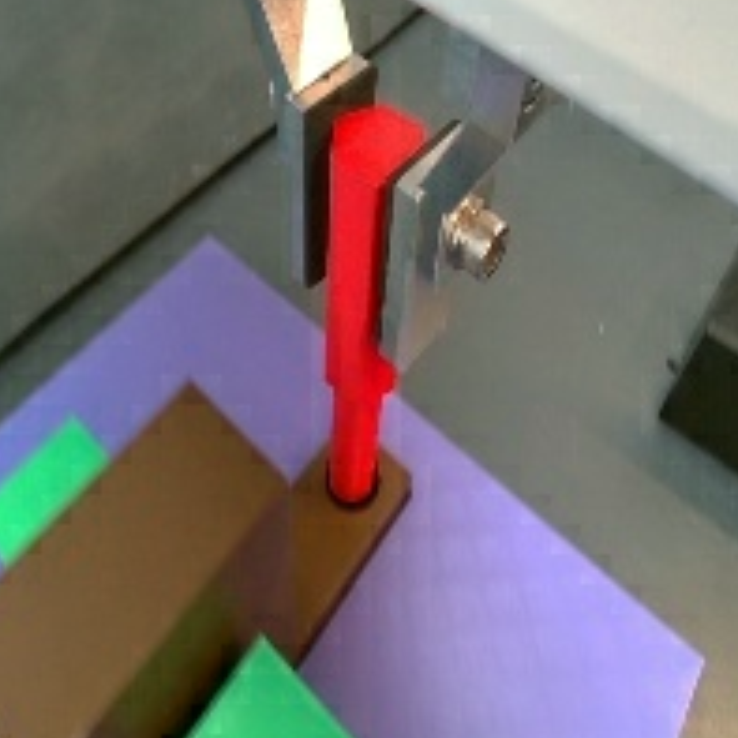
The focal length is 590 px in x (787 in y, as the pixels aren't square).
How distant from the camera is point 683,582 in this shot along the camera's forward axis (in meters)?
0.26

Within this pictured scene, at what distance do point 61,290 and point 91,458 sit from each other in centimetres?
19.5

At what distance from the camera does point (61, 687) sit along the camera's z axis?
3.65 inches

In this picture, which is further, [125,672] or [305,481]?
[305,481]

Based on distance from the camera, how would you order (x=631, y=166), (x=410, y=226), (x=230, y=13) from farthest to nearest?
(x=631, y=166), (x=230, y=13), (x=410, y=226)

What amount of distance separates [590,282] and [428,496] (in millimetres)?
191

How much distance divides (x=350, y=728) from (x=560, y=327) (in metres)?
0.22

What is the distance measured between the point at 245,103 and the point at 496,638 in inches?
11.89

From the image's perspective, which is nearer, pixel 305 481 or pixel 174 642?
pixel 174 642

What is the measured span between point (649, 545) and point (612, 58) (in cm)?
24.2

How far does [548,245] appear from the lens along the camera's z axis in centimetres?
36.5

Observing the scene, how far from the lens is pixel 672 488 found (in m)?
0.28

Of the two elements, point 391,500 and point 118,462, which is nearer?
point 118,462

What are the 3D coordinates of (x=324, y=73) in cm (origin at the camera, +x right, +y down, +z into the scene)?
(-1.0, -5.0, 13.4)

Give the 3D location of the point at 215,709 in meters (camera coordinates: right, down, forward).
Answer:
(-0.032, 0.053, 0.116)

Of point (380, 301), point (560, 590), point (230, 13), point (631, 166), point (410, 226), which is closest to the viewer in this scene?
point (410, 226)

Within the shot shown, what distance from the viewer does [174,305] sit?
0.805 feet

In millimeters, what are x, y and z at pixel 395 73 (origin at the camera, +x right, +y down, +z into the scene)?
(19, -167, 451)

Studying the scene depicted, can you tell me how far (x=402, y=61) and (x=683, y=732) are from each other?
0.38 meters

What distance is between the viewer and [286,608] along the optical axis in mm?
146

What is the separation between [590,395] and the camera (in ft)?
1.01

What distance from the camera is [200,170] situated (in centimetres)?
36.1

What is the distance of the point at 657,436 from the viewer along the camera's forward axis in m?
0.30
